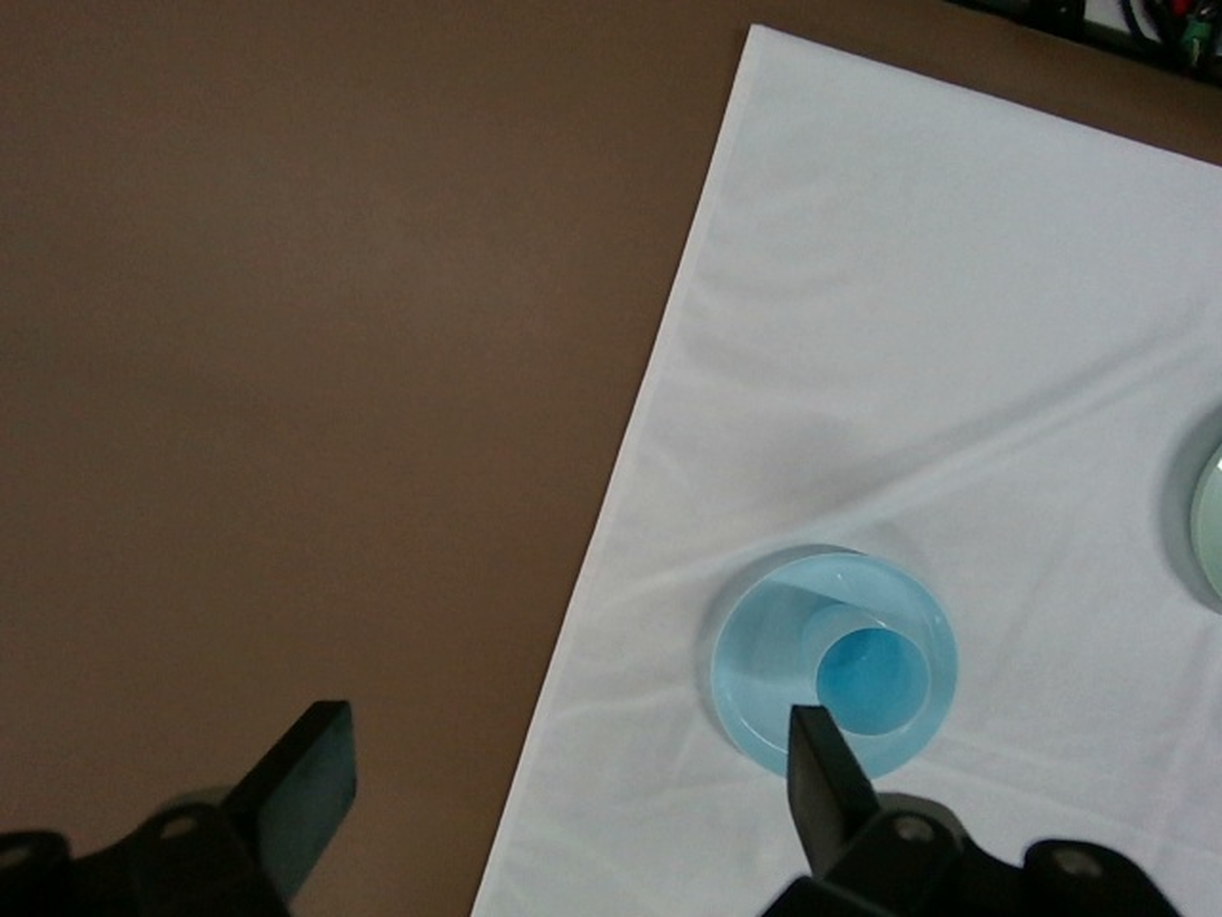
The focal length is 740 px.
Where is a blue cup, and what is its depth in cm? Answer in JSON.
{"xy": [881, 658], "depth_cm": 52.3}
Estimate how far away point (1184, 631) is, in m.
0.562
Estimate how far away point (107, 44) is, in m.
0.518
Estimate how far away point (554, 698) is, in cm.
57.8
